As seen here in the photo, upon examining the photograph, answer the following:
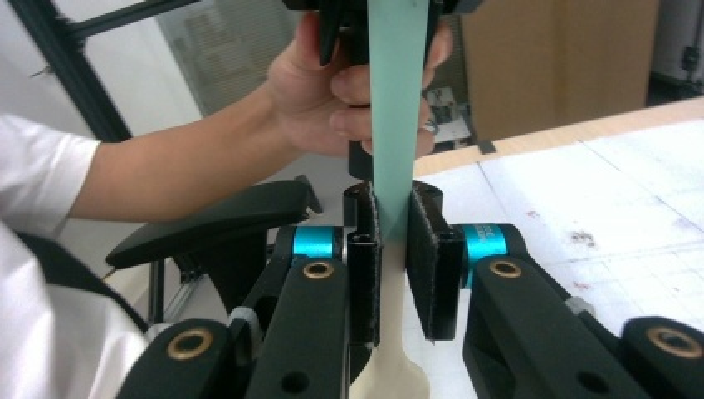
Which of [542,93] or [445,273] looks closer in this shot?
[445,273]

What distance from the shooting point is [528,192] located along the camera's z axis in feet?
1.245

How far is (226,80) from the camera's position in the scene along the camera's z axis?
2207 mm

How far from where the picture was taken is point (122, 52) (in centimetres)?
214.2

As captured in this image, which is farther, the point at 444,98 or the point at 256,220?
the point at 444,98

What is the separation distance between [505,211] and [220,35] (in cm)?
216.6

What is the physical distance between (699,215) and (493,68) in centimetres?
154.7

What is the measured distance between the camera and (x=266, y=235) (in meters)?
0.445

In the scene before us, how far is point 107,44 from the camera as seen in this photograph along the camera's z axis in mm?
2119

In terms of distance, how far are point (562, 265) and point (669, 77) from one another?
7.354 feet

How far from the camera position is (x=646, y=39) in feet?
5.111

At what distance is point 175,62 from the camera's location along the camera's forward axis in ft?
7.098

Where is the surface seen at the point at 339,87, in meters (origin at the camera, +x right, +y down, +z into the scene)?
(-0.006, -0.059, 0.191)

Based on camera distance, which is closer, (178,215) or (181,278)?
(178,215)

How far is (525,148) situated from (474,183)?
11.4 cm

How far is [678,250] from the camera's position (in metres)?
0.265

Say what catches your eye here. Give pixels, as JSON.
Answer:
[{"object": "cream blade", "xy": [391, 379]}]

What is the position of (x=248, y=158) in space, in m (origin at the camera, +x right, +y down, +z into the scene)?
(-0.089, -0.034, 0.310)
